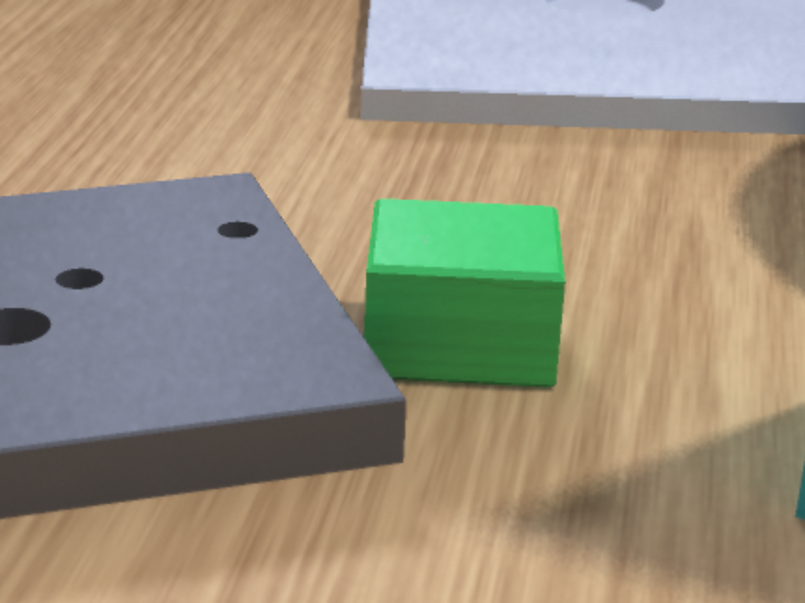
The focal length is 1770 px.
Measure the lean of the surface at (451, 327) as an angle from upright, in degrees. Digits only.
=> 0
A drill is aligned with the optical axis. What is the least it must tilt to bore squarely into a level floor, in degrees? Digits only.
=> 64
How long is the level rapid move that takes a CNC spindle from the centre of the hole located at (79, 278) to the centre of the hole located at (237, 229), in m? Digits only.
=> 0.034
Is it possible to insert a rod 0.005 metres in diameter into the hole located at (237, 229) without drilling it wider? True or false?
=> True
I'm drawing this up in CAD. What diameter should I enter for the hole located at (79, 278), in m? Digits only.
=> 0.008
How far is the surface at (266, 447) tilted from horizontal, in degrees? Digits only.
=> 90
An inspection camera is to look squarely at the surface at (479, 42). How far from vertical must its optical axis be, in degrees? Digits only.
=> 0
